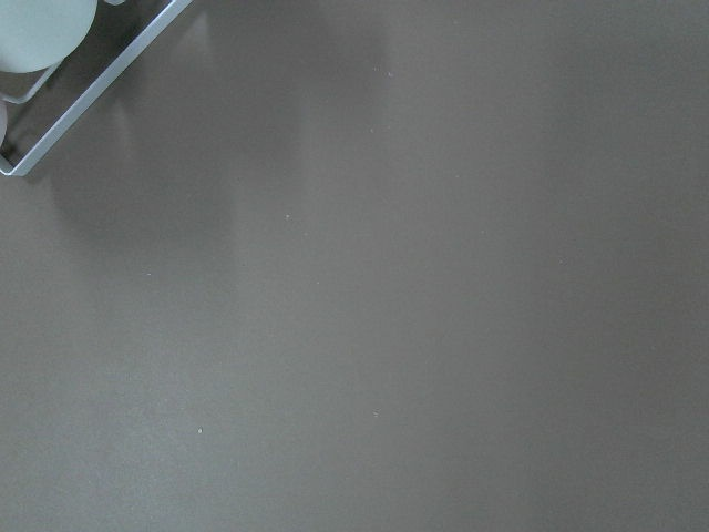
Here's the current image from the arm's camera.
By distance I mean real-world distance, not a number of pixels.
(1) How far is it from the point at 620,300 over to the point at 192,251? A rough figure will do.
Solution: The vector from the point at 620,300 to the point at 192,251 has a length of 285 mm.
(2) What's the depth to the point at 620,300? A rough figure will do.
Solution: Measured from the camera, the point at 620,300 is 338 mm away.
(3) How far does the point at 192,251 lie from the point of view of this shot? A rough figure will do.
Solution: From the viewpoint of this photo, the point at 192,251 is 345 mm away.
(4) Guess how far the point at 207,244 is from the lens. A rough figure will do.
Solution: The estimated depth of the point at 207,244 from the camera is 344 mm.
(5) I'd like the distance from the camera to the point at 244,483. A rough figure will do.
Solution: The point at 244,483 appears at a camera distance of 370 mm.
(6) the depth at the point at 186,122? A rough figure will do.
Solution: The depth of the point at 186,122 is 332 mm.
